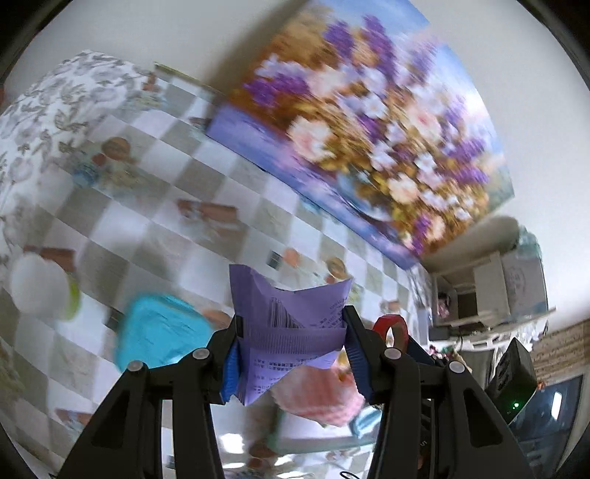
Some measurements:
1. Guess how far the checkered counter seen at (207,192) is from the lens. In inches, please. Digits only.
12.1
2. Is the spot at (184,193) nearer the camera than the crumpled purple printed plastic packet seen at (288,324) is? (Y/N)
N
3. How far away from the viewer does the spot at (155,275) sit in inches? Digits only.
9.4
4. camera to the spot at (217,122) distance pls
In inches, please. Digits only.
12.2
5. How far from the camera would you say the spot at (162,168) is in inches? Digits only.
10.7
